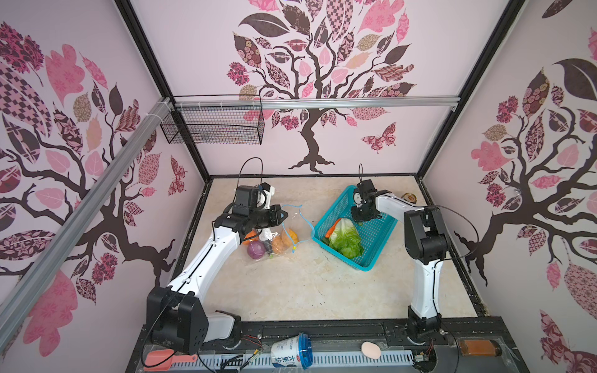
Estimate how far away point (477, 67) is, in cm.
83.2
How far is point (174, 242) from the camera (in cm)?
98.6
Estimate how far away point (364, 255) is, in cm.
94.6
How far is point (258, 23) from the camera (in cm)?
73.8
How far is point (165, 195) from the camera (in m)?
0.949
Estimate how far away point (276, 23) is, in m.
0.741
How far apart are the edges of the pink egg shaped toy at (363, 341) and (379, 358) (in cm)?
6.5
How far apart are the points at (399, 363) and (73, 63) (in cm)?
123.3
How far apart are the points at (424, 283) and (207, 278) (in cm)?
54.9
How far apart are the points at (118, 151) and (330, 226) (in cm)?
80.1
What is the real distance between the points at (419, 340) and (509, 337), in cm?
33.3
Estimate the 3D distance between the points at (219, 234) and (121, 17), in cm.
74.8
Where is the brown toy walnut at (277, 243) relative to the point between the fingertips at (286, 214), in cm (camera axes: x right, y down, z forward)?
-4.4, 12.3, 9.5
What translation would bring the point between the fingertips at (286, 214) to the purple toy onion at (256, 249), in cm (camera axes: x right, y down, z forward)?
-12.8, 14.4, 8.0
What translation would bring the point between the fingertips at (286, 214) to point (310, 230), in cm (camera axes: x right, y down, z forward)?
8.8, 6.6, 4.6
